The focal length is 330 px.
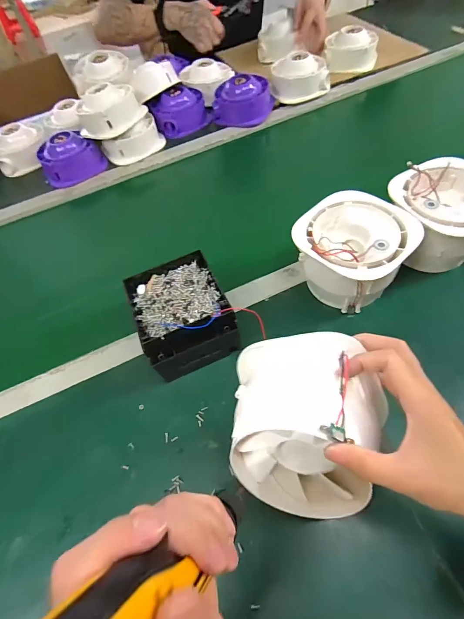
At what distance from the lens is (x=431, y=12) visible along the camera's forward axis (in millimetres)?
1257

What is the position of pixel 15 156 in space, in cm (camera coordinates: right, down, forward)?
(-50.2, -35.6, 76.7)

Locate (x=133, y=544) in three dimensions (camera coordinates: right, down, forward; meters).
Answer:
(-0.041, 0.097, 0.137)

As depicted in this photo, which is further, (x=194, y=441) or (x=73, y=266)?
(x=73, y=266)

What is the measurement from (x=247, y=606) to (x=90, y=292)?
775 millimetres

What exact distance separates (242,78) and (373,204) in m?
0.544

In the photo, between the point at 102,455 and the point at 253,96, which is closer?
the point at 102,455

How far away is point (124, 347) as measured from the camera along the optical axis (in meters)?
0.488

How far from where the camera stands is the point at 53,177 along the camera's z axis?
2.363 feet

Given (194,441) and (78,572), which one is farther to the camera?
(194,441)

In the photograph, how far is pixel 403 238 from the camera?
413mm

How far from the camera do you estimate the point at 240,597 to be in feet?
1.016

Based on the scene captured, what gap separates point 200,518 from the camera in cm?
18.0

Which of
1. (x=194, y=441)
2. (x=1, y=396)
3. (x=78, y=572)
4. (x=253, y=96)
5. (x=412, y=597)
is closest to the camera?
(x=78, y=572)

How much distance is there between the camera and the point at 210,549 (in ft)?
0.553

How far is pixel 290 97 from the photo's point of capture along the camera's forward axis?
0.813 meters

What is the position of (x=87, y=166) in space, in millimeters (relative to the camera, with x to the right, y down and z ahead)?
(-324, -320, 743)

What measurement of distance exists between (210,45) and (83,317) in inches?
33.20

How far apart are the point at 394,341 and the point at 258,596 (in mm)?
268

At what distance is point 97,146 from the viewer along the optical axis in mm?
749

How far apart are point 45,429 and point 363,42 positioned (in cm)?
109.6

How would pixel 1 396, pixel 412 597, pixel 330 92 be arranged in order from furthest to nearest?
1. pixel 330 92
2. pixel 1 396
3. pixel 412 597

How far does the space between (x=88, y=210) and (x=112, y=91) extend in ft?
0.871
